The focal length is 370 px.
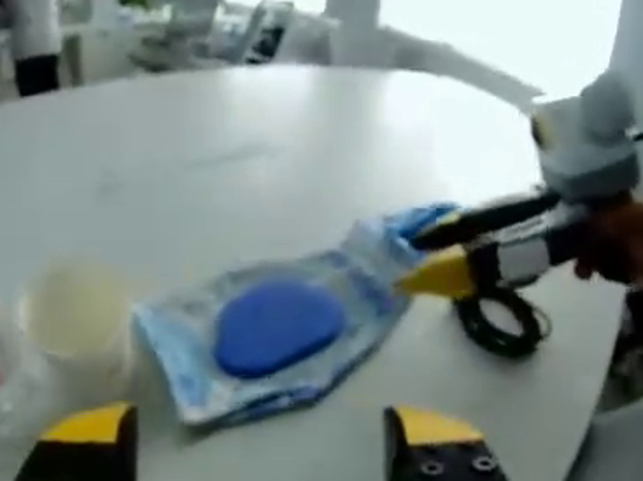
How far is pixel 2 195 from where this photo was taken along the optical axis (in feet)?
1.176

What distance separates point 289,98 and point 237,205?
1.672 ft

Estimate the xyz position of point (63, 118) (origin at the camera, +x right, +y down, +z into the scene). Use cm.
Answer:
(-50.0, -25.7, 58.3)

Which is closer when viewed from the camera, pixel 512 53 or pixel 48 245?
pixel 48 245

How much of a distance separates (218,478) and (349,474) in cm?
8.6

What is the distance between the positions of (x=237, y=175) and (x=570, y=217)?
40.9cm

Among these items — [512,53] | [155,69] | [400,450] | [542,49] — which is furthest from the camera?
[155,69]

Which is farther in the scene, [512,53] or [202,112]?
[512,53]

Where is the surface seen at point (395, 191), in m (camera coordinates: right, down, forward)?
(0.111, -0.073, 0.548)

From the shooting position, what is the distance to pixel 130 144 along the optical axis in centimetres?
52.1

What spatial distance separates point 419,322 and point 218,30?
2.728 meters

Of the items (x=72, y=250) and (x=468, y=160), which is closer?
(x=72, y=250)

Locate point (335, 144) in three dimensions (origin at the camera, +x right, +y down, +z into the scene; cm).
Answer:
(2.8, -17.1, 65.0)

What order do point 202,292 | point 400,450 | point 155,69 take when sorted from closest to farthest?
point 400,450, point 202,292, point 155,69

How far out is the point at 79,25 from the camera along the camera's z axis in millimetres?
2115

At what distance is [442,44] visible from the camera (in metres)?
2.274

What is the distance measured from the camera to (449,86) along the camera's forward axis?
1.592 m

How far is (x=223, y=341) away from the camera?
0.858 ft

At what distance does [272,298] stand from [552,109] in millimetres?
261

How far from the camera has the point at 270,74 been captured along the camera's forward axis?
3.417ft

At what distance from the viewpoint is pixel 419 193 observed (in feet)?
1.833

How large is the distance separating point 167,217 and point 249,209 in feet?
0.321

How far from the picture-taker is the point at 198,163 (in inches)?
19.78
